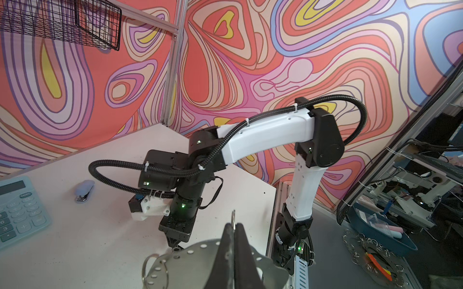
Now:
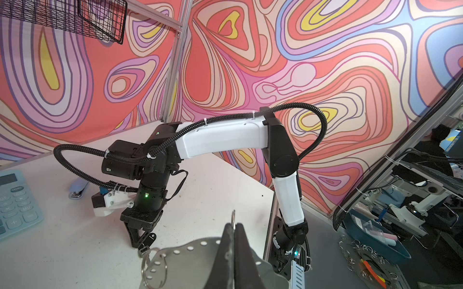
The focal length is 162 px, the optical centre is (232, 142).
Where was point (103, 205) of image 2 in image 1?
moved
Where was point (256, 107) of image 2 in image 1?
[255, 105]
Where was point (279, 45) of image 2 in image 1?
[274, 42]
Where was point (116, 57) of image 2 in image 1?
[115, 64]
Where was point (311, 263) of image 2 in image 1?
[315, 257]
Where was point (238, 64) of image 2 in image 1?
[235, 63]
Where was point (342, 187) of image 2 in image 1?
[344, 181]
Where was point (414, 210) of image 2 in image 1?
[421, 202]
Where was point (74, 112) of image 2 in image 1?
[77, 119]
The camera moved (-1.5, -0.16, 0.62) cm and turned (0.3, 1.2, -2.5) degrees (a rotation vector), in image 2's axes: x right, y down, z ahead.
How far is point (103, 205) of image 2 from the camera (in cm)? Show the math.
In image 1: it moved, so can't triangulate
Estimated depth ≈ 35.4 cm
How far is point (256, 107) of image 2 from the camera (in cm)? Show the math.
In image 1: (255, 105)
Lens distortion: small
Without the rotation = (255, 105) rotated by (-0.3, -1.2, 2.5) degrees = (253, 107)
Parallax in x = 253 - 256 = -3 px, too small to triangulate
Estimated depth ≈ 75.5 cm
